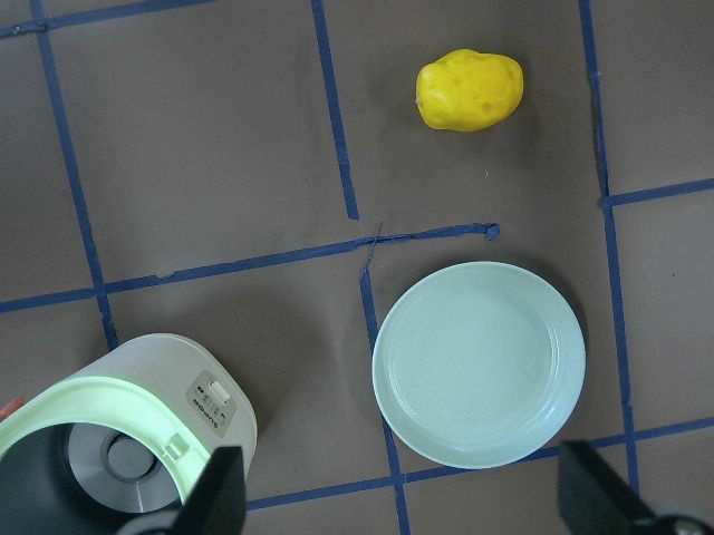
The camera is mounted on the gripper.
What's the distance from my viewpoint to the point at (455,270)?

18.4in

I want to know how far the point at (271,337) is from the camera.

19.4in

Please estimate how far the point at (310,323) lies from the point at (455,270).

5.7in

How far off is the point at (341,326) from whoever took this picture?

19.4in

Depth to the point at (353,329), please.

19.4in

camera to the point at (640,495) distance pls

20.7in

How far from the camera would you say the point at (497,221) is?

19.0in

Please report the distance between the lens and the point at (310,323).

19.4in

